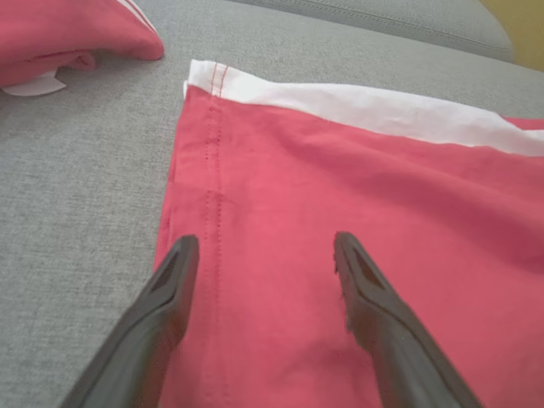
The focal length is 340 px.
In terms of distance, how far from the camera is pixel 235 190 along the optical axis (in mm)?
142

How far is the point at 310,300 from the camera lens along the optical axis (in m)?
0.12

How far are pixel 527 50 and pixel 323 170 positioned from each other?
663mm

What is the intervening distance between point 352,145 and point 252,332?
94 mm

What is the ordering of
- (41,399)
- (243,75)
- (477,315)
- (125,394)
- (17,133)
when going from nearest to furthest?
(125,394)
(41,399)
(477,315)
(17,133)
(243,75)

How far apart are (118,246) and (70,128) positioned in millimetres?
69

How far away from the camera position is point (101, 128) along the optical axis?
0.16 m

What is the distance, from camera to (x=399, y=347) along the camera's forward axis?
2.71 inches

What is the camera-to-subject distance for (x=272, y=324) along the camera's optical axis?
11.3 cm

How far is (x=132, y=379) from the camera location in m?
0.06

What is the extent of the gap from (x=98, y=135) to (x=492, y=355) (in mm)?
182

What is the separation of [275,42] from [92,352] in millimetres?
232

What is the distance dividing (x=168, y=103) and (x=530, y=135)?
0.616 ft

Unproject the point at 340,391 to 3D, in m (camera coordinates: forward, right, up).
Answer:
(0.105, 0.021, -0.059)

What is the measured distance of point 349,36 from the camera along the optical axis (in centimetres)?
29.6

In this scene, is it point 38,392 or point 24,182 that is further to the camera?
point 24,182

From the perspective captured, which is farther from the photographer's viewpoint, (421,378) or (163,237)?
(163,237)

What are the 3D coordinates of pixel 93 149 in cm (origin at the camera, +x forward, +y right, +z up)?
(15.0, -7.9, 2.4)

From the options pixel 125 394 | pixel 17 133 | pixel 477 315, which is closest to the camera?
pixel 125 394

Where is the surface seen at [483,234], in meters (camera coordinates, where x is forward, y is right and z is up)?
(0.143, 0.088, -0.013)

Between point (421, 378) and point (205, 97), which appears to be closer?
point (421, 378)

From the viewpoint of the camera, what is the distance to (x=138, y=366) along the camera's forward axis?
0.06 metres

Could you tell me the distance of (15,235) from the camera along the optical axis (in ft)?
0.39
